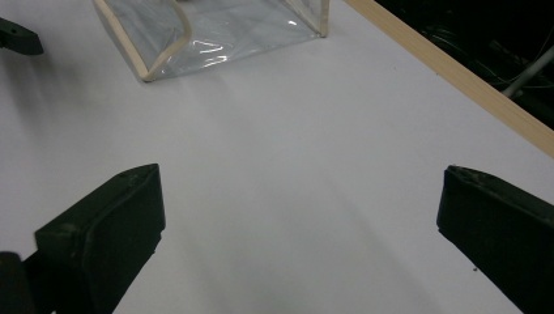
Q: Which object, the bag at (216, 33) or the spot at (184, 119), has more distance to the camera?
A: bag at (216, 33)
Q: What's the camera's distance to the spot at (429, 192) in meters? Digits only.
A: 0.262
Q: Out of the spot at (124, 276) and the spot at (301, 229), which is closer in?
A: spot at (124, 276)
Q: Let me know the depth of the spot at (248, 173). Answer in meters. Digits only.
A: 0.249
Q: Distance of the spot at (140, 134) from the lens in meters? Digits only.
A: 0.257
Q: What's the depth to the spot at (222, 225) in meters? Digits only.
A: 0.219
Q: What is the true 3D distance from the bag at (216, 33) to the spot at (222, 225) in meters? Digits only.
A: 0.254
